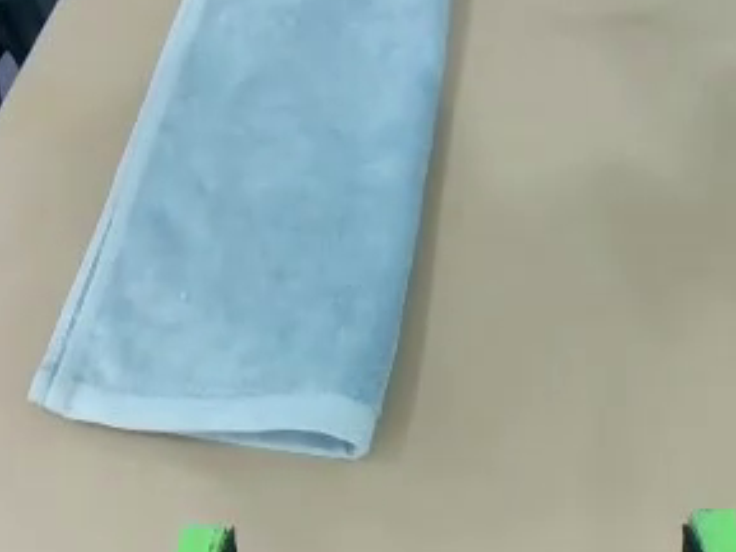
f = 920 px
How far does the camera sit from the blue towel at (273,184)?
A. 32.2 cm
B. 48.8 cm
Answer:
B
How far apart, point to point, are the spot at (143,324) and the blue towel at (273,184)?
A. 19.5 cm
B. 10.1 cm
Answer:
B
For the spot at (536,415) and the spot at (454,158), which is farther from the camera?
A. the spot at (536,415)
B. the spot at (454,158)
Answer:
B
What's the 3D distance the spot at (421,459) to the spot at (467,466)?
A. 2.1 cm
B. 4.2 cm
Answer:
A
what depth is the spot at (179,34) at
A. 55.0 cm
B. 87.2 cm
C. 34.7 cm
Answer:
A
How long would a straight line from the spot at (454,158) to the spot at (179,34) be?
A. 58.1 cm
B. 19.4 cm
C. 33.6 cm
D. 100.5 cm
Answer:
B
